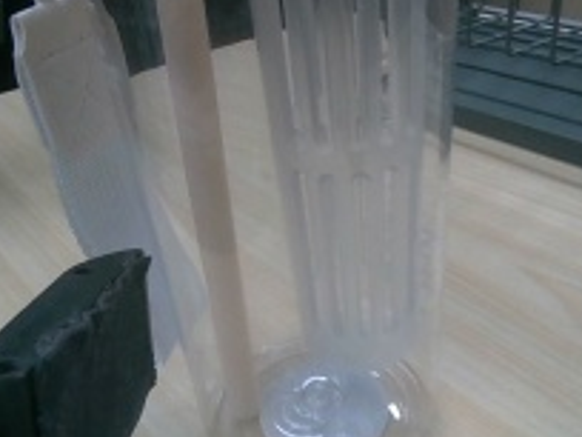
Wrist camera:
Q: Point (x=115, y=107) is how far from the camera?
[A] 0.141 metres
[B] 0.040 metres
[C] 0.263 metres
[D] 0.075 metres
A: A
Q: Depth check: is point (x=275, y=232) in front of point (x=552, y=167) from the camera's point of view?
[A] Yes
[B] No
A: A
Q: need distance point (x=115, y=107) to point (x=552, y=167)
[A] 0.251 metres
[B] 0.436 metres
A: A
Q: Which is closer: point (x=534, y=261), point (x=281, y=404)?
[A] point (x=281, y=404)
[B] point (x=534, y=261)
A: A
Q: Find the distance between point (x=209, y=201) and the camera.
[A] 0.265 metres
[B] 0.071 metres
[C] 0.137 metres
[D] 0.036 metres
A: C
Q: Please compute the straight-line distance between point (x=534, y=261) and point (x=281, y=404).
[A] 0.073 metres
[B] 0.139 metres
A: B
